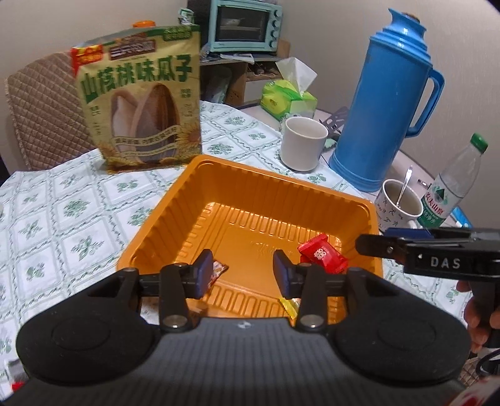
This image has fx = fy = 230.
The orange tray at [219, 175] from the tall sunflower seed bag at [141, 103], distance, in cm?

16.5

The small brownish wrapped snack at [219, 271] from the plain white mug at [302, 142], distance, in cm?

26.1

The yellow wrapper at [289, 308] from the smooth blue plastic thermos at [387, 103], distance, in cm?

35.5

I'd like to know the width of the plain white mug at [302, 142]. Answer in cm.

8.1

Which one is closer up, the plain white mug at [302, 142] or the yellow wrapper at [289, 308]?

yellow wrapper

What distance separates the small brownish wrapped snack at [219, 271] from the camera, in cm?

27.1

